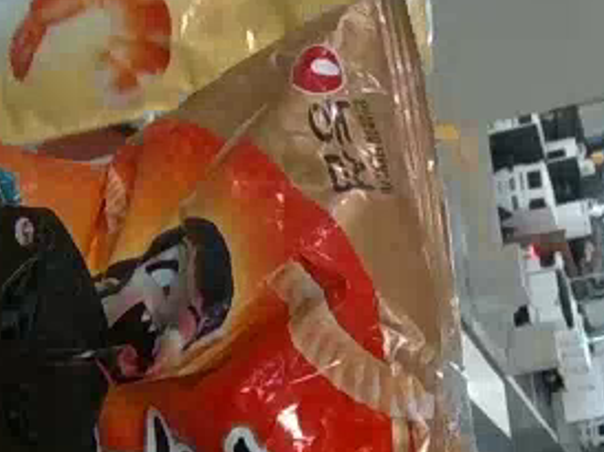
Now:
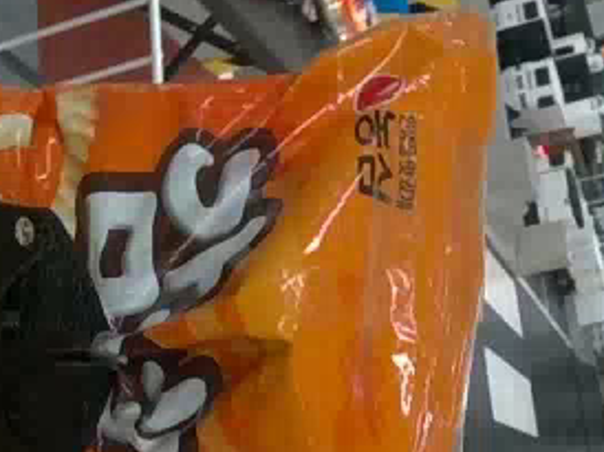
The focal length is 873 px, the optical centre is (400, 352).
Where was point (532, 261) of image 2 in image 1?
[522, 361]
